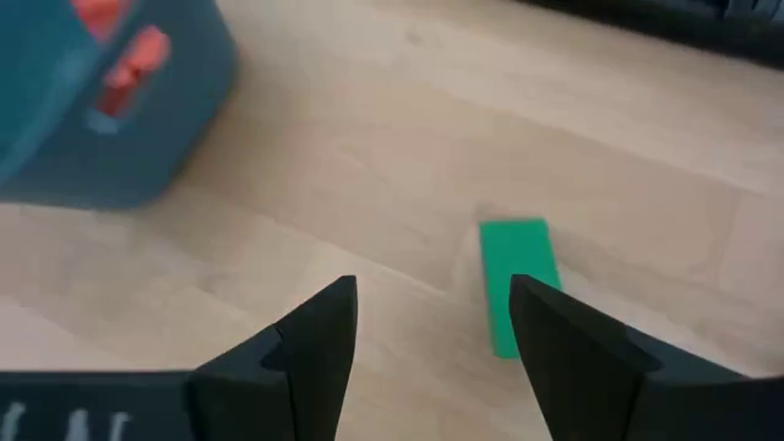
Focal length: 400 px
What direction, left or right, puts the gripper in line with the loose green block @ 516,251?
Right.
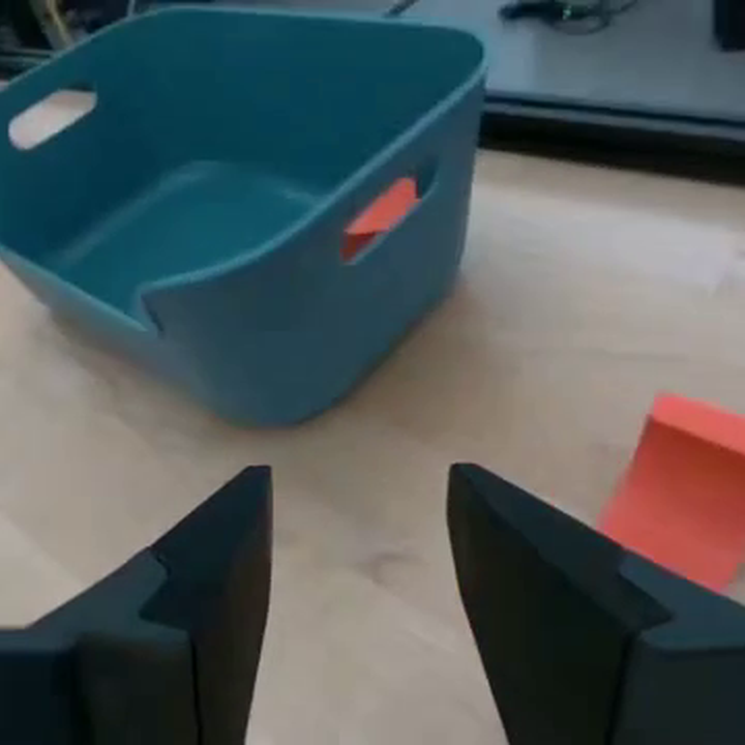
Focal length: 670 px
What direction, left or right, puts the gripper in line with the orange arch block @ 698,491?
Right.
